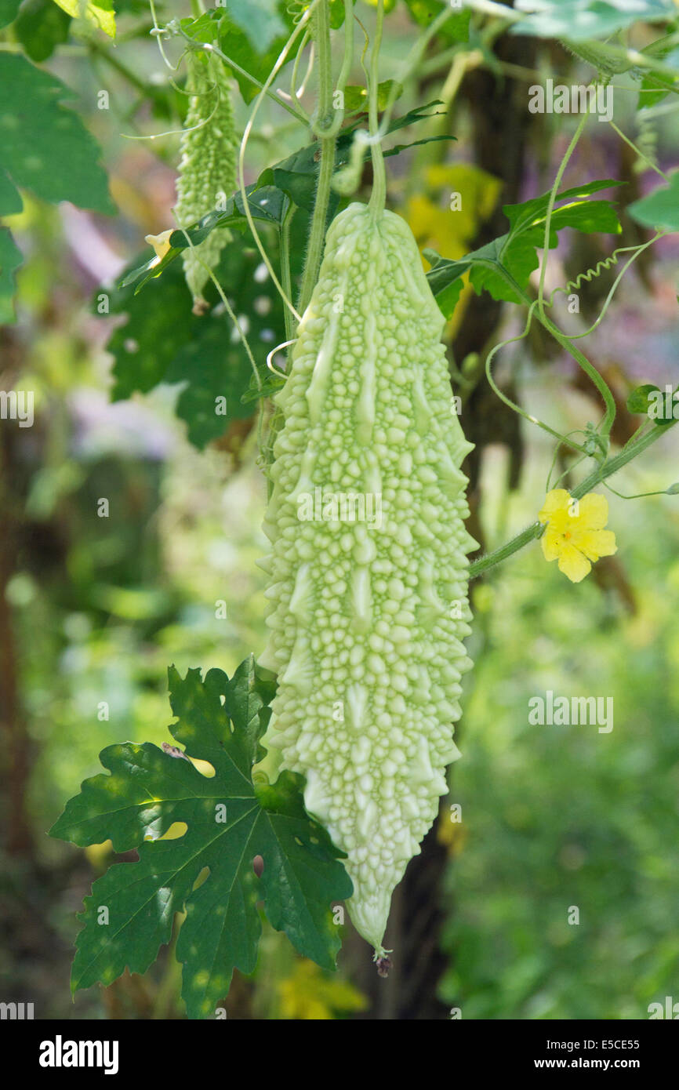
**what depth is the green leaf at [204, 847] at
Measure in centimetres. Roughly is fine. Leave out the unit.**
49

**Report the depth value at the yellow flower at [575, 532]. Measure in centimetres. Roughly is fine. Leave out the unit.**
50

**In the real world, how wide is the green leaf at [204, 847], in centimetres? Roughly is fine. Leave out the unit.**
10

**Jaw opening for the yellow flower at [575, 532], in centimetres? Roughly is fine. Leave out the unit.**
3

